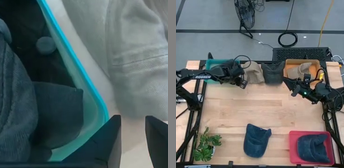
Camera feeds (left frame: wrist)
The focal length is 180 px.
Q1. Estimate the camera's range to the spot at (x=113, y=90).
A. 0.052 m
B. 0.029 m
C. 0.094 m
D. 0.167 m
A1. D

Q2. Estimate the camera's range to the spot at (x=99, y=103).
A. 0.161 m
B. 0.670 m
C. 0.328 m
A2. A

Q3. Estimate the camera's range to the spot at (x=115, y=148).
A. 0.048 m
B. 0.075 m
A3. B

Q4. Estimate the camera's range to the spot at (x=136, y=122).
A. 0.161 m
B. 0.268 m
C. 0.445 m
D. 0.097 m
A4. A

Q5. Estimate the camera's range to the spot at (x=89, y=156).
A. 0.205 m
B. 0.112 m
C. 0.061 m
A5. C

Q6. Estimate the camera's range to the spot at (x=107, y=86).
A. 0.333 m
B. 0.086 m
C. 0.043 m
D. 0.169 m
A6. D

